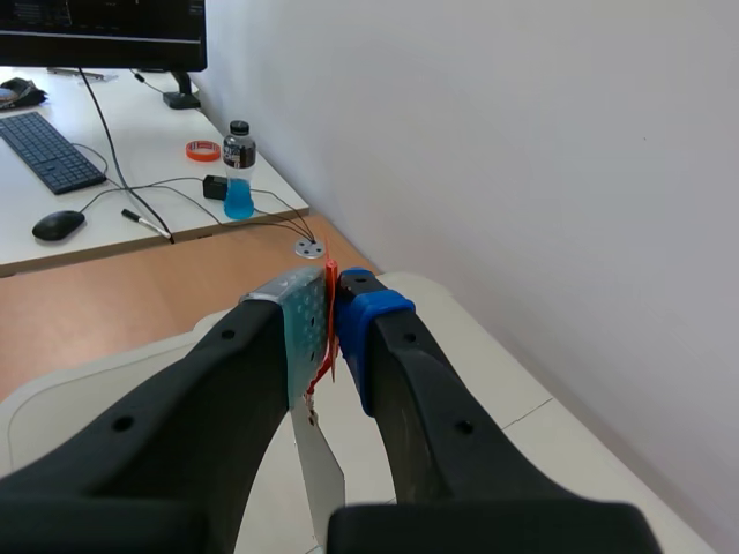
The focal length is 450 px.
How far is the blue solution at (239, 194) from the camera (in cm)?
106.9
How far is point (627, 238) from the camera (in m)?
0.569
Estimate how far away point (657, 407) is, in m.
0.589
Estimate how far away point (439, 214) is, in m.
0.826
